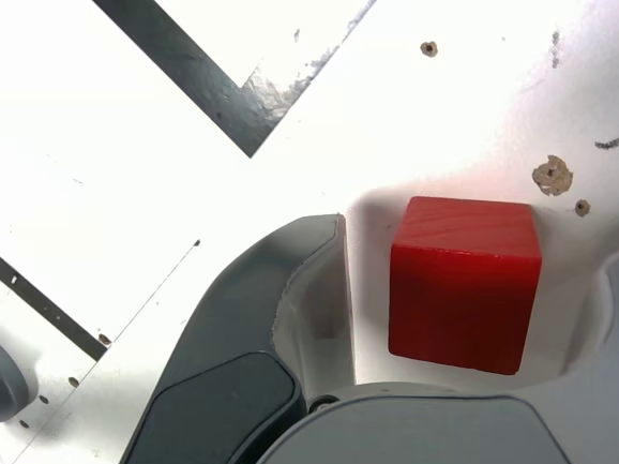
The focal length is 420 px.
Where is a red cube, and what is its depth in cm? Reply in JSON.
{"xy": [464, 283], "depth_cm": 11.5}
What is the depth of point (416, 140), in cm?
14.1
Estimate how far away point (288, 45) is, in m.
0.139
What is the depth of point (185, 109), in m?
0.162
